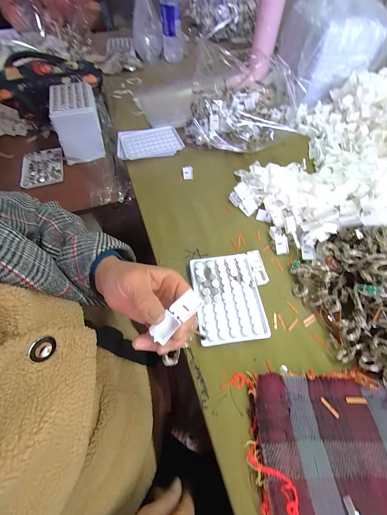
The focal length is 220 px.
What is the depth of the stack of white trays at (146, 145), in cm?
51.5
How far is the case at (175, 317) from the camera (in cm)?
20.2
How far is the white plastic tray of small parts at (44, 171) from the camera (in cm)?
54.3
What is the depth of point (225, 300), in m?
0.32
